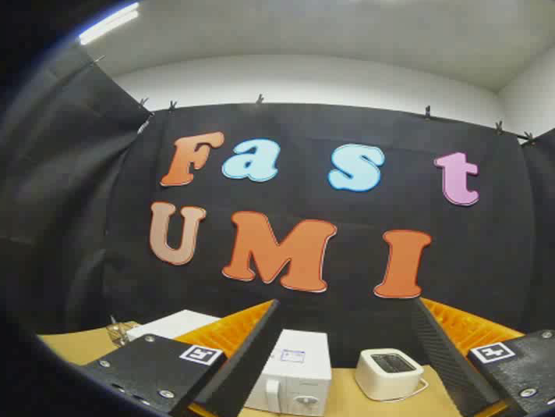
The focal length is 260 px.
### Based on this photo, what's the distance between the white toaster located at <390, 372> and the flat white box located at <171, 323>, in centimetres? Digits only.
59.7

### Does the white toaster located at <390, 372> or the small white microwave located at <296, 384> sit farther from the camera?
white toaster

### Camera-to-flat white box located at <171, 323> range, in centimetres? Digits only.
59.2

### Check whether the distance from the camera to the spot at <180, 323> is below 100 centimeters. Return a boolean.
True

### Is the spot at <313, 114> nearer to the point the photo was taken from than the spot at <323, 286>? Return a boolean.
False

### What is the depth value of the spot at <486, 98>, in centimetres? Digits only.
136.1

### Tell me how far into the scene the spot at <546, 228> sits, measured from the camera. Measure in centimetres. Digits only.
60.1

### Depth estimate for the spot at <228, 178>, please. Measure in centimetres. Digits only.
105.4

